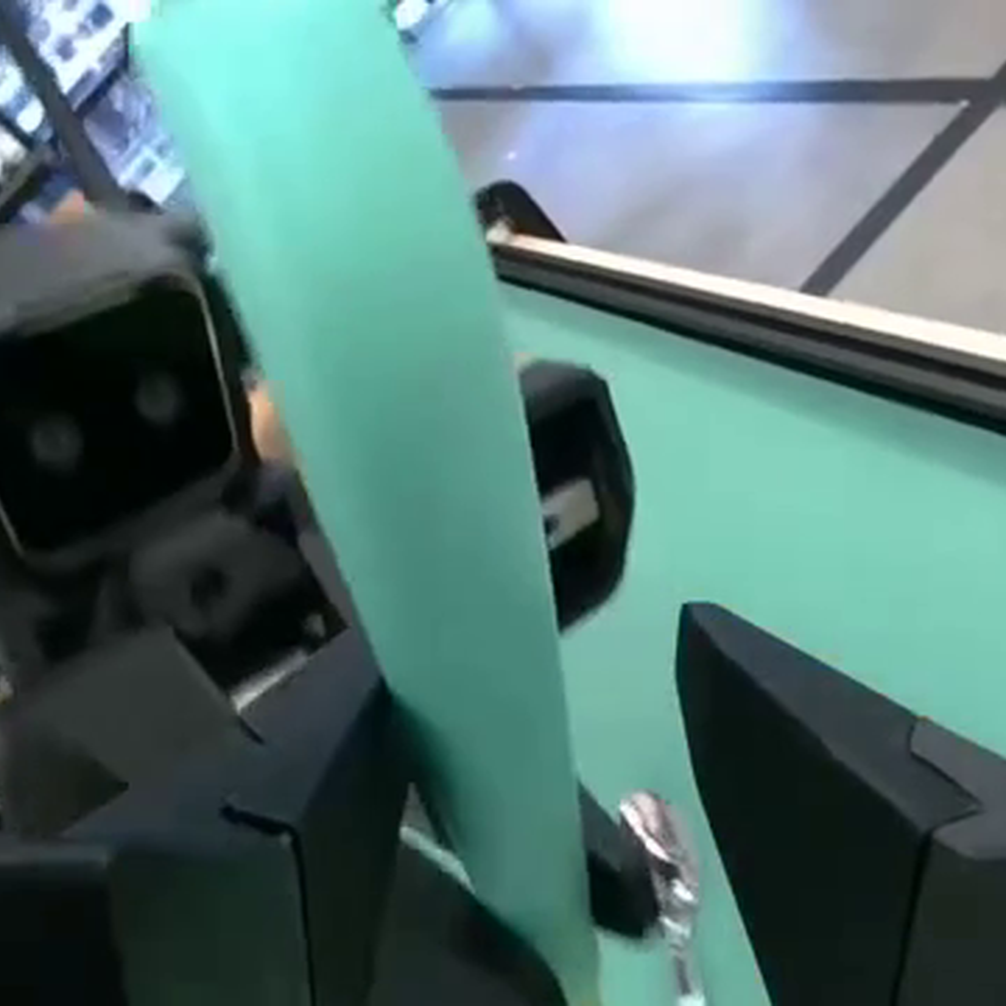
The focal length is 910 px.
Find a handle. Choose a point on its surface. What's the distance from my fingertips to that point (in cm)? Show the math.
Where the fingertips would meet: pixel (569, 660), depth: about 10.9 cm
Handle: pixel (428, 560), depth: about 7.3 cm
Forward = object depth - fingertip depth = 7.3 - 10.9 = -3.6 cm
Right of the fingertips: about -1.5 cm
Down from the fingertips: about -1.4 cm
Straight-line distance = sqrt(forward^2 + right^2 + down^2) = sqrt((-3.6)^2 + (-1.5)^2 + (-1.4)^2) = 4.1 cm
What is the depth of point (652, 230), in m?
2.177
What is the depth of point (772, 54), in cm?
230.7
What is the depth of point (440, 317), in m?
0.066
